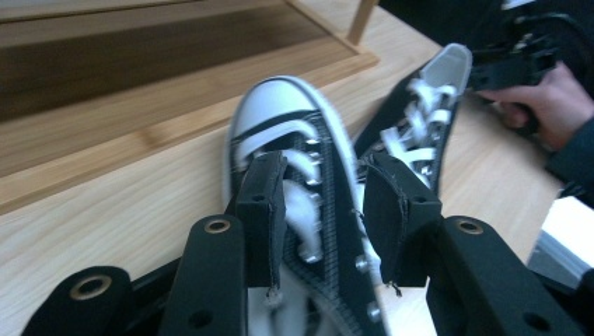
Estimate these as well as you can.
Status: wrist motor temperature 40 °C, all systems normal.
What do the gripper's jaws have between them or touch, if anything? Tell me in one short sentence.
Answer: The jaws are around a dark sneaker with white laces.
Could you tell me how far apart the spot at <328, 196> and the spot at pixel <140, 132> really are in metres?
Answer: 0.167
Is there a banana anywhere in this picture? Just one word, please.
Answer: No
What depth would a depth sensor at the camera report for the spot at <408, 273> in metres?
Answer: 0.081
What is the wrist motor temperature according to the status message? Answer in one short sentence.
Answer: The wrist motor temperature is 40 °C.
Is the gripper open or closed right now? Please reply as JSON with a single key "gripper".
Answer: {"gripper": "open"}
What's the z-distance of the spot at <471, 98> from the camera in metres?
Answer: 0.425
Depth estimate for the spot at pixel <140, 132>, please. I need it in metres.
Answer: 0.241
